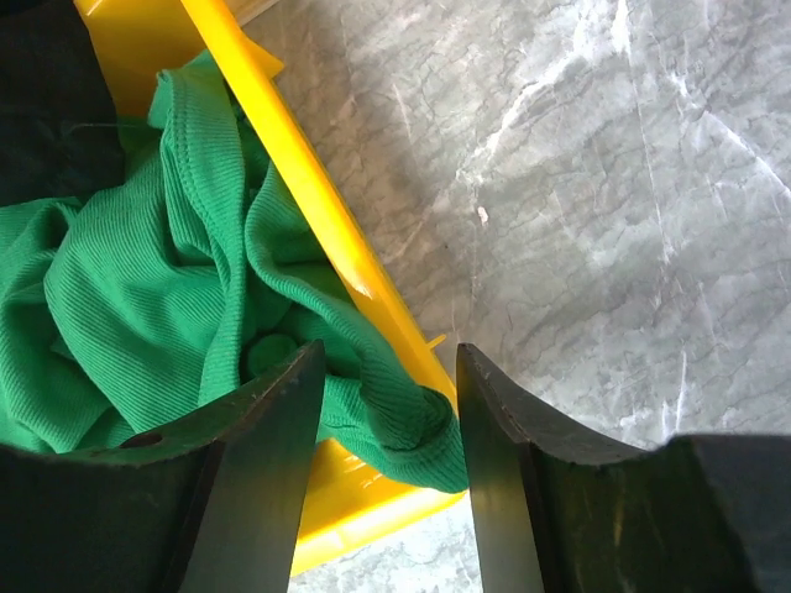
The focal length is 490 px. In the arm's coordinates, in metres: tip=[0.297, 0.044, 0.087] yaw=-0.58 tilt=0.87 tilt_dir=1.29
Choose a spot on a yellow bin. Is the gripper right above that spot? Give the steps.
Yellow bin: at (141, 37)
Spot straight below the gripper: (388, 354)
Offset right in the picture ≈ -0.133 m
Offset up in the picture ≈ 0.130 m
Picture right, in the arm's axes = (cos(yaw), sin(yaw)) = (cos(-0.58), sin(-0.58)) = (0.836, -0.548)
Picture up, in the arm's axes = (-sin(yaw), cos(yaw)) = (0.548, 0.836)
Move = offset right × picture right + offset up × picture up = -0.133 × (0.836, -0.548) + 0.130 × (0.548, 0.836) = (-0.040, 0.182) m
Goal = tip + move = (0.297, 0.044) + (-0.040, 0.182) = (0.257, 0.226) m
Distance to move = √((-0.040)² + 0.182²) = 0.186 m
Lined up (within 0.02 m)? 0.186 ≥ 0.02, so no
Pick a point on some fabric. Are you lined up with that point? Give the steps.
Fabric: at (152, 293)
Spot straight below the gripper: (388, 354)
Offset right in the picture ≈ -0.104 m
Offset up in the picture ≈ 0.016 m
Picture right, in the arm's axes = (cos(yaw), sin(yaw)) = (cos(-0.58), sin(-0.58)) = (0.836, -0.548)
Picture up, in the arm's axes = (-sin(yaw), cos(yaw)) = (0.548, 0.836)
Move = offset right × picture right + offset up × picture up = -0.104 × (0.836, -0.548) + 0.016 × (0.548, 0.836) = (-0.078, 0.070) m
Goal = tip + move = (0.297, 0.044) + (-0.078, 0.070) = (0.219, 0.114) m
Distance to move = √((-0.078)² + 0.070²) = 0.105 m
Lined up (within 0.02 m)? 0.105 ≥ 0.02, so no
